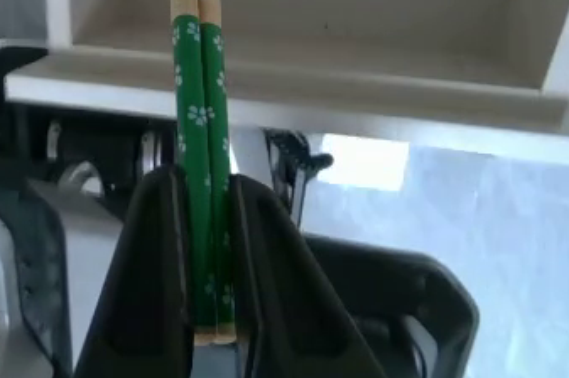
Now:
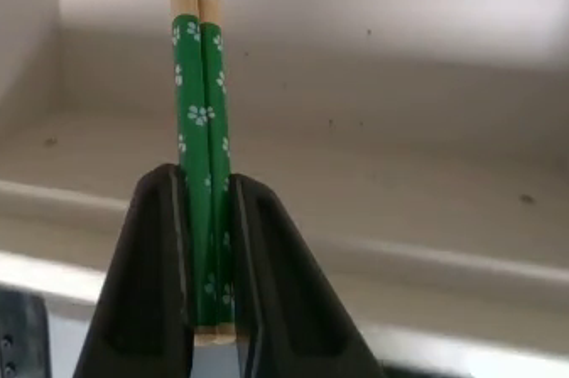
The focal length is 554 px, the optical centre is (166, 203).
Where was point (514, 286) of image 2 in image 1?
[439, 96]
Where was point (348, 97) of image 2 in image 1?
[338, 8]
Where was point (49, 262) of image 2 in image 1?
[146, 88]
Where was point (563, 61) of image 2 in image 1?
out of view
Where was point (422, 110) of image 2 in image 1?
[391, 17]
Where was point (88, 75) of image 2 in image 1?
out of view
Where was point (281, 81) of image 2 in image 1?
out of view
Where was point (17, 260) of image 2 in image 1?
[124, 89]
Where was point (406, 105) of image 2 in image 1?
[379, 13]
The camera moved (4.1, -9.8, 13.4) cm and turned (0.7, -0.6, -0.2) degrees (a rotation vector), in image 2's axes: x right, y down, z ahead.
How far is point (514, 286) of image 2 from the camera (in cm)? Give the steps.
In image 1: (439, 96)
Lens distortion: small
Corrected for the turn = (439, 96) rotated by (-0.7, 0.6, 0.2) degrees = (446, 103)
Shift in y = 103 - 286 = -183 px
Pixels from centre = 103 - 203 = -100 px
Depth = (focal length * move down - pixels from centre * move ahead) / shift = (554 * (-9.8) - (-100) * 13.4) / (-183) = (-5429.2 - (-1340)) / (-183) = -4089.2 / (-183) = 22.3 cm
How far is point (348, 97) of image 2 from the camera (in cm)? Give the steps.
In image 1: (338, 8)
Lens distortion: small
Corrected for the turn = (338, 8) rotated by (-0.7, 0.6, 0.2) degrees = (344, 16)
Shift in y = 16 - 97 = -81 px
Pixels from centre = 16 - 203 = -187 px
Depth = (focal length * move down - pixels from centre * move ahead) / shift = (554 * (-9.8) - (-187) * 13.4) / (-81) = (-5429.2 - (-2505.8)) / (-81) = -2923.4 / (-81) = 36.1 cm
